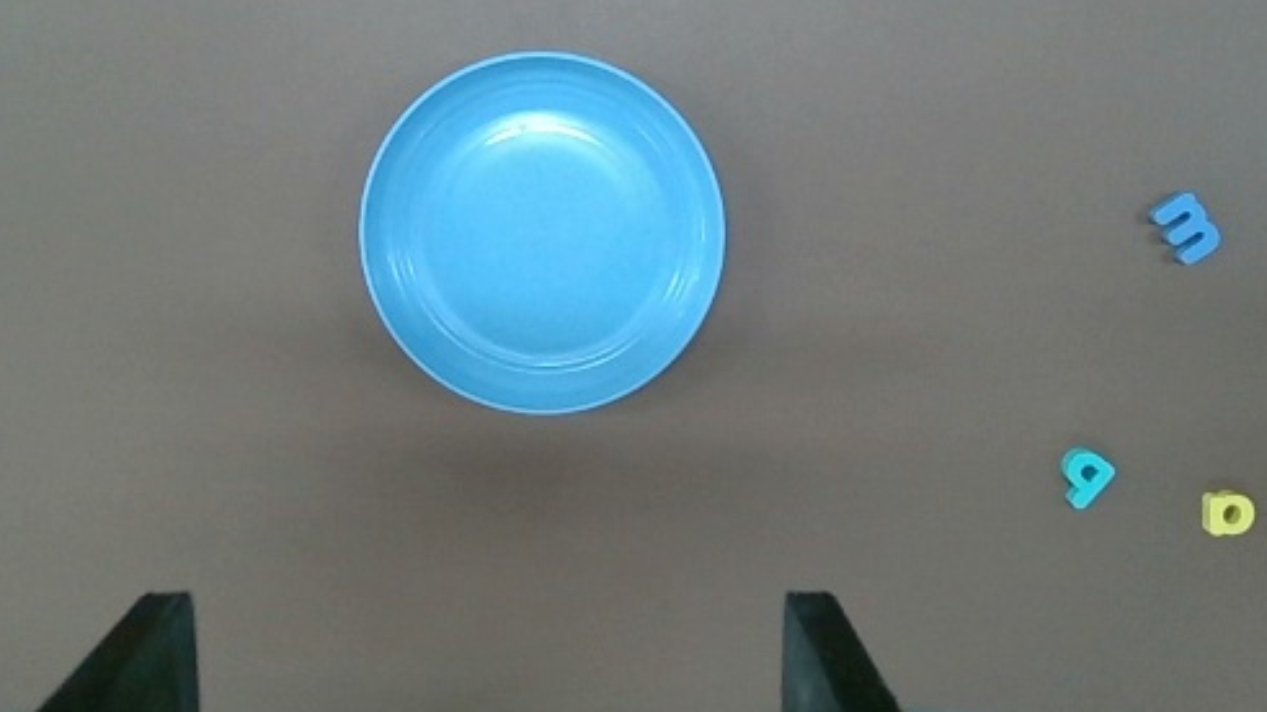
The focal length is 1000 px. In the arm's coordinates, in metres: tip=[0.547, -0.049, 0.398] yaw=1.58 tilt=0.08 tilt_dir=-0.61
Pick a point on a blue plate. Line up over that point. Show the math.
Blue plate: at (543, 236)
Spot straight below the gripper: (569, 238)
Offset right in the picture ≈ -0.015 m
Offset up in the picture ≈ 0.002 m
Picture right, in the arm's axes = (cos(yaw), sin(yaw)) = (cos(1.58), sin(1.58)) = (-0.009, 1.000)
Picture up, in the arm's axes = (-sin(yaw), cos(yaw)) = (-1.000, -0.009)
Move = offset right × picture right + offset up × picture up = -0.015 × (-0.009, 1.000) + 0.002 × (-1.000, -0.009) = (-0.002, -0.015) m
Target = tip + move = (0.547, -0.049) + (-0.002, -0.015) = (0.545, -0.064) m
Length of the move = √((-0.002)² + (-0.015)²) = 0.015 m
Lined up to begin with (within 0.02 m)? 0.015 < 0.02, so yes
